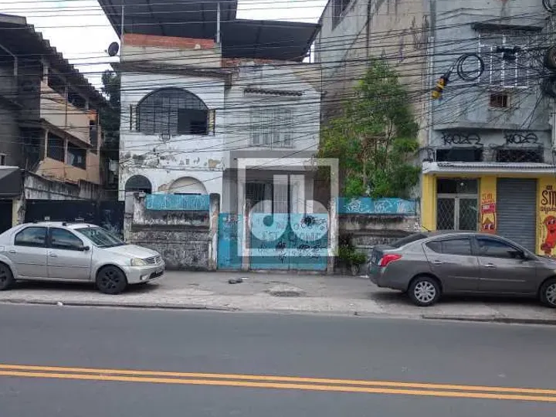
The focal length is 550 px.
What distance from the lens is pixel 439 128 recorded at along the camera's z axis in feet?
54.1

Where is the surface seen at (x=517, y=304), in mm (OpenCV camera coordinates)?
(4976, 2002, 11405)

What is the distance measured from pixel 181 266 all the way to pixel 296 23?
538 inches

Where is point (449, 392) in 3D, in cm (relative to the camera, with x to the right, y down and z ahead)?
(173, 185, 553)

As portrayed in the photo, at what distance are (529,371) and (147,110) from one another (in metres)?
18.1

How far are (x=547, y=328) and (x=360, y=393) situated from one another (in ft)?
18.4

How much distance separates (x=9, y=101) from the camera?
823 inches

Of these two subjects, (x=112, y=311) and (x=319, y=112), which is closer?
(x=112, y=311)

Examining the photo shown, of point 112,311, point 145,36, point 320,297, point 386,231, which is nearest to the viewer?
point 112,311

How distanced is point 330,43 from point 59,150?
14.2 m

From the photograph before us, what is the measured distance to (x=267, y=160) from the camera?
22.6 meters

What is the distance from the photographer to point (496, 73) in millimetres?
16486

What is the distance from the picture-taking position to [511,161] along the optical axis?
16391 mm

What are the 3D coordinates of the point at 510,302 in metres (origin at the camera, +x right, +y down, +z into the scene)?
(4.93, 1.99, 11.64)

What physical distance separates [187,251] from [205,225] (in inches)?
35.8

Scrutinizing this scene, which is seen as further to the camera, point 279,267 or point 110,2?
point 110,2

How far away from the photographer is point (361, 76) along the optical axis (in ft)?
69.4

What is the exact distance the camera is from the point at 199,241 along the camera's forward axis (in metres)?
15.6

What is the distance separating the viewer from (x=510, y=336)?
28.0 feet

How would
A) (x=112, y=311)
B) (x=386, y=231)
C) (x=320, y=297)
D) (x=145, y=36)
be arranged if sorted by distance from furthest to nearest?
(x=145, y=36) → (x=386, y=231) → (x=320, y=297) → (x=112, y=311)

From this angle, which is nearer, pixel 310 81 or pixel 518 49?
pixel 518 49

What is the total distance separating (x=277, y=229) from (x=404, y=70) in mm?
7543

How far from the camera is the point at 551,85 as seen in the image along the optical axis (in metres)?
11.0
